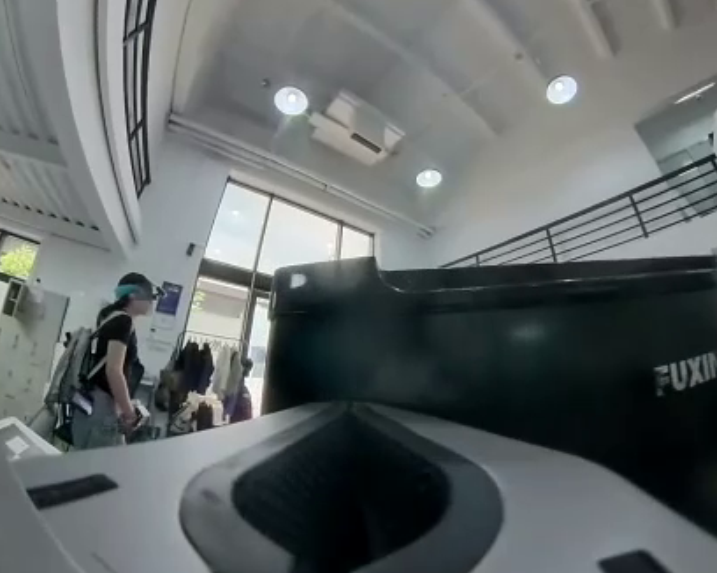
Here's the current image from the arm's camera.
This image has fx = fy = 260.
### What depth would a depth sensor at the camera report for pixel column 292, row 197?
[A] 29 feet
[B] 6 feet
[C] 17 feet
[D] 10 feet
C

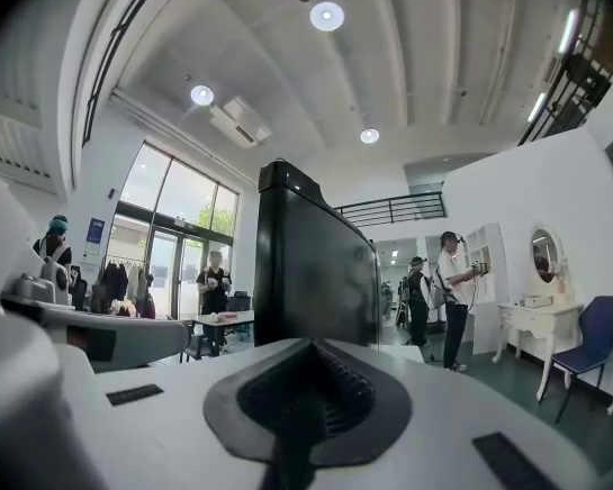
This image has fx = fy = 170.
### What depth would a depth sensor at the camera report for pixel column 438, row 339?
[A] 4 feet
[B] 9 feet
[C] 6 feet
B

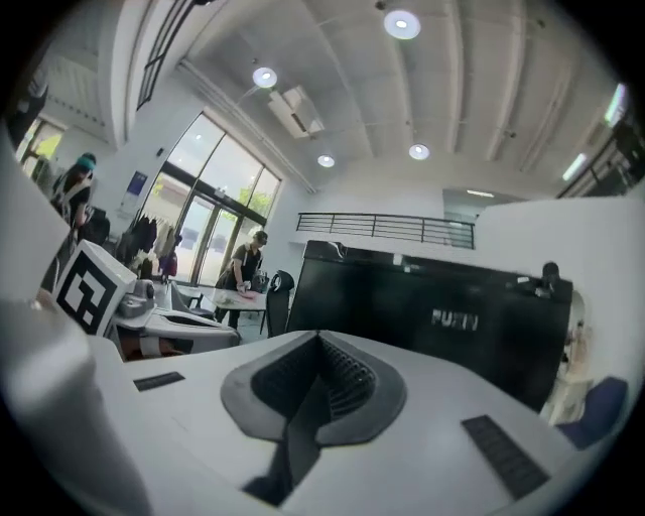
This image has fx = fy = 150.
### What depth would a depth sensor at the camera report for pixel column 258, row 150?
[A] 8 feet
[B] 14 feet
B

